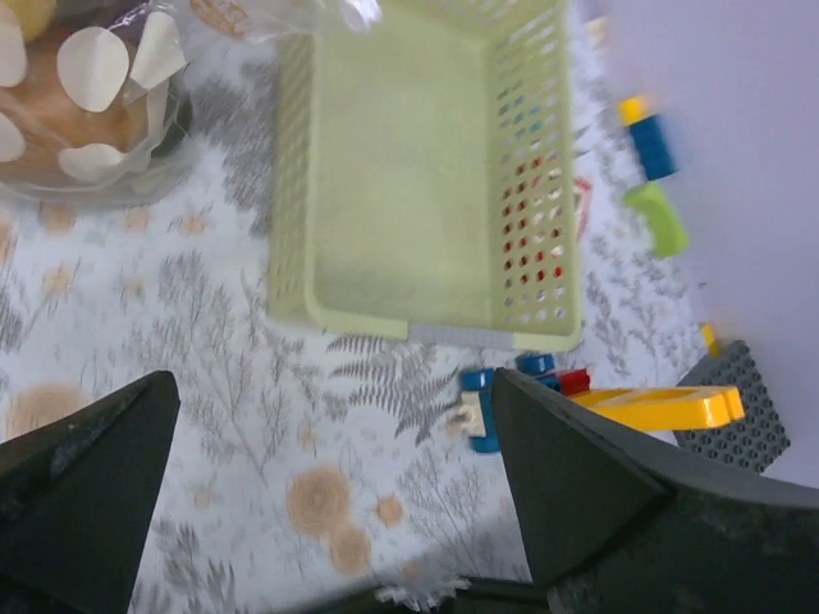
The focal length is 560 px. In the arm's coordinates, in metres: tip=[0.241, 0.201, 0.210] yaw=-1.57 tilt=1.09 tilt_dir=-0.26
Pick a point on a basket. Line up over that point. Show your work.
Basket: pixel (426, 252)
Going straight down, the gripper lands at: (183, 392)
Error right in the picture: about 0.182 m
Error up in the picture: about 0.110 m
Picture right, in the arm's axes = (cos(yaw), sin(yaw)) = (cos(-1.57), sin(-1.57)) = (0.001, -1.000)
Picture up, in the arm's axes = (-sin(yaw), cos(yaw)) = (1.000, 0.001)
Move = error right * picture right + error up * picture up = 0.182 * (0.001, -1.000) + 0.110 * (1.000, 0.001) = (0.110, -0.182) m
Target = tip + move = (0.241, 0.201) + (0.110, -0.182) = (0.351, 0.019) m
Length of the move = sqrt(0.110^2 + (-0.182)^2) = 0.213 m
Lined up already (within 0.02 m)? 0.213 >= 0.02, so no
